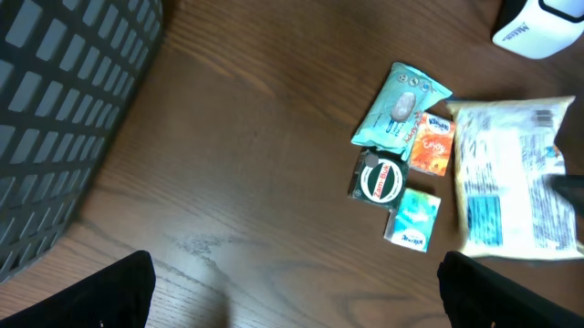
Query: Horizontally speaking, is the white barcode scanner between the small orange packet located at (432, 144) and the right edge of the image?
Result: Yes.
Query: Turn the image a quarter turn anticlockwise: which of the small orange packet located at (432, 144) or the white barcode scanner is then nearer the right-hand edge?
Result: The small orange packet.
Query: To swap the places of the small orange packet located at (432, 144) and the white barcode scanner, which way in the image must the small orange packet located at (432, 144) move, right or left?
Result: Right.
